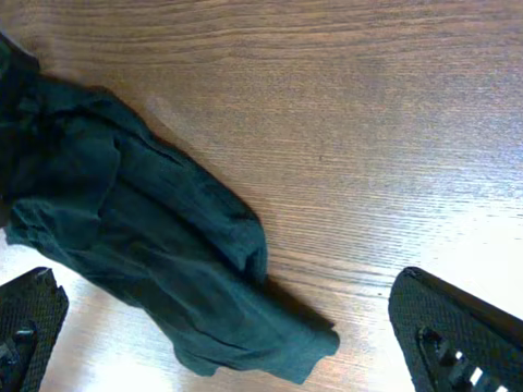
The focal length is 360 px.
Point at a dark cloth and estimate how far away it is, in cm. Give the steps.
Position in the image: (123, 211)
Edges: (33, 150), (326, 354)
Span in the image = √((326 − 33)² + (354 − 150)²) = 357 px
Actual span ≈ 28.2 cm
Depth = focal length × actual span / span in the image = 360 × 28.2 / 357 = 28.4 cm
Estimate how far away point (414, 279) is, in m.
0.086
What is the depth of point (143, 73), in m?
0.253
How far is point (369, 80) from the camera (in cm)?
20.9
